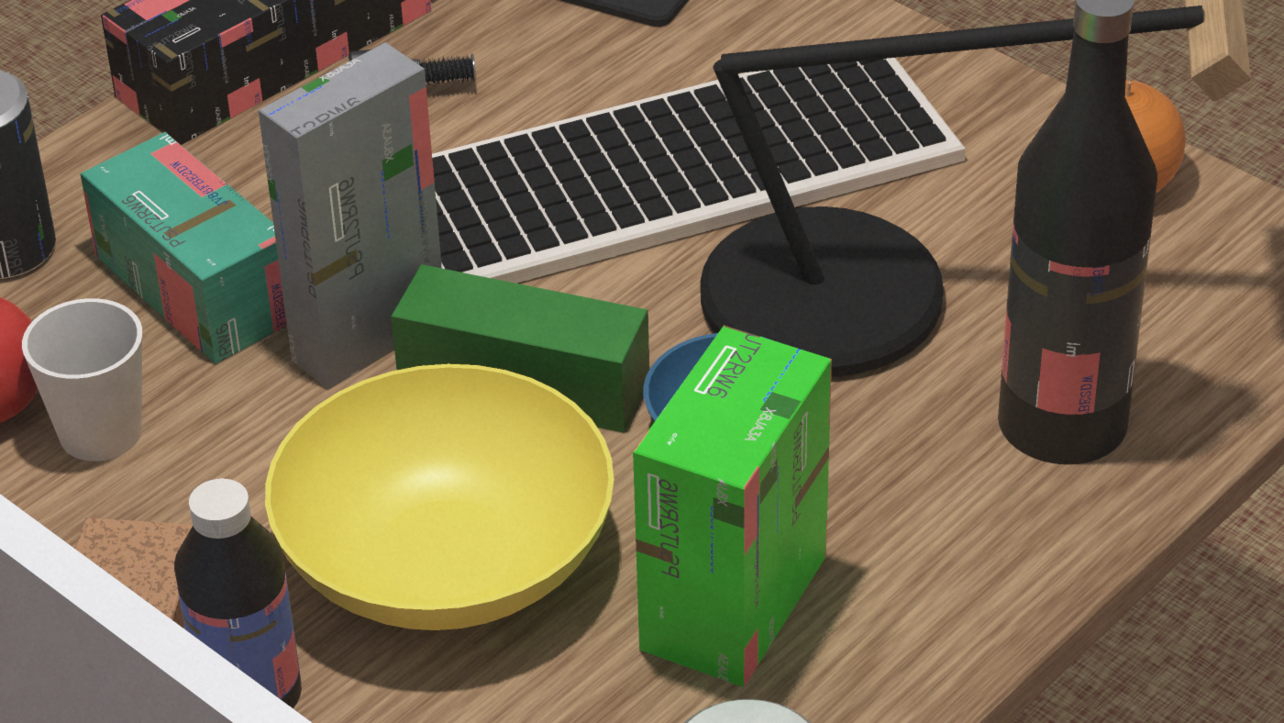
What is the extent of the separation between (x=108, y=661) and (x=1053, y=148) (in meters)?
0.64

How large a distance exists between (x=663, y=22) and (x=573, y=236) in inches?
9.78

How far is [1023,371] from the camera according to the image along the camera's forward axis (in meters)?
1.72

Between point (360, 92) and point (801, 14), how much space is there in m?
0.47

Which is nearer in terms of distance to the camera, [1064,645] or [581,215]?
[1064,645]

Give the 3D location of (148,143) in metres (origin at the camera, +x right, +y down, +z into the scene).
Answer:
(-0.307, -0.135, 1.881)

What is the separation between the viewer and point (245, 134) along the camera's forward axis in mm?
1997

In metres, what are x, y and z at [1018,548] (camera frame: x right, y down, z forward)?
(0.212, 0.105, 1.703)

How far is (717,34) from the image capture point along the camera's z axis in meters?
2.07

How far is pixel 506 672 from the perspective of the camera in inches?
64.64

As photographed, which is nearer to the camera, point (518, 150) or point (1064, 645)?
point (1064, 645)

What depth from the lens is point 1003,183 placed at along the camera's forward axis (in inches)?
76.46

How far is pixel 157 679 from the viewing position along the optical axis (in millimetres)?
1194

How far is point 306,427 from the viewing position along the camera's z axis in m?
1.71

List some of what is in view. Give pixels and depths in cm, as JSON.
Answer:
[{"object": "box", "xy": [732, 504], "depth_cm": 154.0}]

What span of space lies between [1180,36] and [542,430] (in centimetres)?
151.0

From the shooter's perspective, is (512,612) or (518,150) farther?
(518,150)

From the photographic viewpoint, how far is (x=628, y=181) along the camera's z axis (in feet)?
6.32
